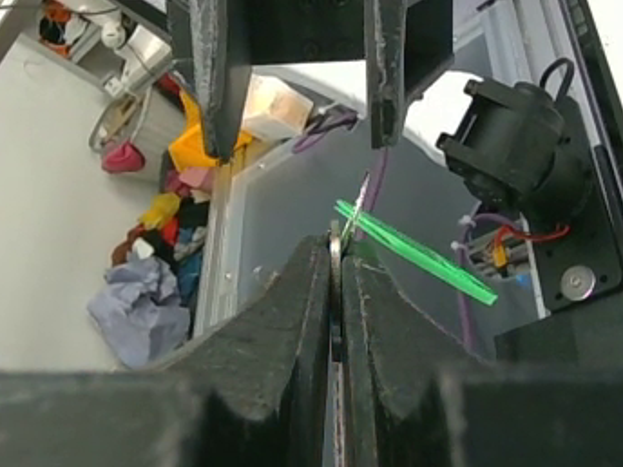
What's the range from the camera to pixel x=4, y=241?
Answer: 2.55 meters.
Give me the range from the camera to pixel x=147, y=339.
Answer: 2.50 meters.
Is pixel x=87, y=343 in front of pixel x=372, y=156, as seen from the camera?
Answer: No.
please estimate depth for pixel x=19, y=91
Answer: 2.85 meters.
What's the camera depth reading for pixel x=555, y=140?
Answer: 0.52 meters.
